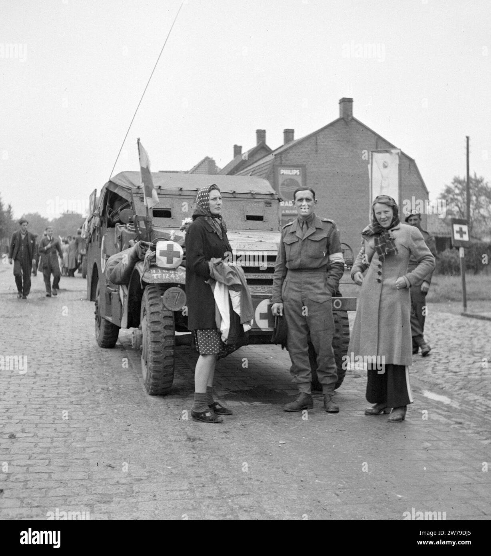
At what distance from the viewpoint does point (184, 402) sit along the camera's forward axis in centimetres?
644

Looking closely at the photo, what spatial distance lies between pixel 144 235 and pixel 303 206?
7.41ft

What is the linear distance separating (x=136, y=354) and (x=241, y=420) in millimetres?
3672

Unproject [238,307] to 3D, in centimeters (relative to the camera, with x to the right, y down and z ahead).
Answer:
(-6, 24, 570)

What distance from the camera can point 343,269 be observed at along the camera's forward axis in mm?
6152

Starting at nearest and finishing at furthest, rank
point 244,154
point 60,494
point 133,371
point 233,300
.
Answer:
point 60,494
point 233,300
point 133,371
point 244,154

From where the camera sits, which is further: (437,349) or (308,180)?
(308,180)

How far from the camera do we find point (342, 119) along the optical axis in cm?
4588

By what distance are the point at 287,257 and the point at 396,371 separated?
52.7 inches

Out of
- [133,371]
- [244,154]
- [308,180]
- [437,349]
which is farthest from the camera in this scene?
[244,154]

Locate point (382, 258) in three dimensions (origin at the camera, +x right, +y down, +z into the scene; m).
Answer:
(1.13, -0.16, 5.84)

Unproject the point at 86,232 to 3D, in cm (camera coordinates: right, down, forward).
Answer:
(-250, -72, 1112)

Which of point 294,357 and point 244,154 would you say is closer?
point 294,357

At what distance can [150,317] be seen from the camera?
20.8 ft

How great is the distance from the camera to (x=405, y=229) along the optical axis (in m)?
5.88

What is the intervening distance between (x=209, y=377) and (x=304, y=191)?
178cm

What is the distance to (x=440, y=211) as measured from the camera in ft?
248

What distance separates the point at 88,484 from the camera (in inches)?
161

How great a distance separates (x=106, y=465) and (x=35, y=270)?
2547 centimetres

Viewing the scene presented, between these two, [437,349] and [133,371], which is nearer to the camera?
[133,371]

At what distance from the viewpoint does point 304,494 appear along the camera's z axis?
13.1 ft

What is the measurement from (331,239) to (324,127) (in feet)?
133

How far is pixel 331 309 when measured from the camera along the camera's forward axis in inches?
239
